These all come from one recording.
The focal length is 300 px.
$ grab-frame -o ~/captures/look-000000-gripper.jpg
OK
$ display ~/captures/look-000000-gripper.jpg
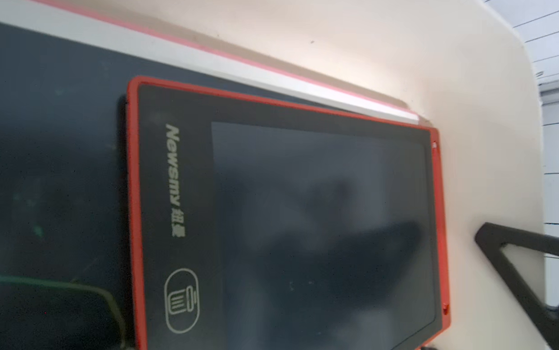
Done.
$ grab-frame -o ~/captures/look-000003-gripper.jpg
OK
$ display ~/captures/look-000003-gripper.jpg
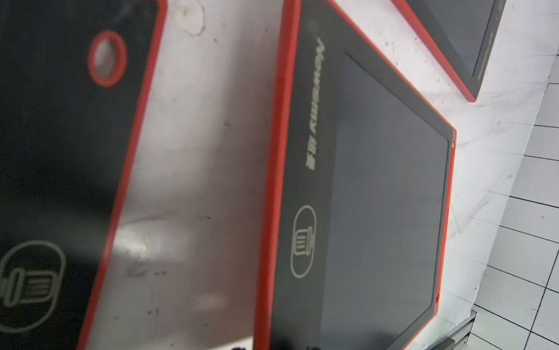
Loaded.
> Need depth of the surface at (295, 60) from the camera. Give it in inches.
Close to 3 in.
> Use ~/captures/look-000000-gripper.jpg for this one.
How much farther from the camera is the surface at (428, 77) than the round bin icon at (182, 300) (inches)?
4 in, approximately.
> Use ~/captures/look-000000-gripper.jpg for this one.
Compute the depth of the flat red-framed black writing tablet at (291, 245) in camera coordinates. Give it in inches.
5 in, roughly.
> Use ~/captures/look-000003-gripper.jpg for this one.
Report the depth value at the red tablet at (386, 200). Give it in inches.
Looks like 6 in.
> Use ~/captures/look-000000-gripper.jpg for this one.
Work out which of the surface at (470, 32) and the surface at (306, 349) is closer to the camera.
The surface at (306, 349) is the nearer one.
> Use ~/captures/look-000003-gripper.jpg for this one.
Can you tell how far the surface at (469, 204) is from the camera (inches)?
Approximately 14 in.
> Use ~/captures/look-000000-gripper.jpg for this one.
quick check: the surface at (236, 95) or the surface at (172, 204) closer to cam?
Going with the surface at (172, 204).
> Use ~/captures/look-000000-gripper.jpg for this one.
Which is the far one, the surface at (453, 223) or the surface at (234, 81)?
My answer is the surface at (453, 223).
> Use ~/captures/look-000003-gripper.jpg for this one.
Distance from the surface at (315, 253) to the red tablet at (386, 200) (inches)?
3 in or so.
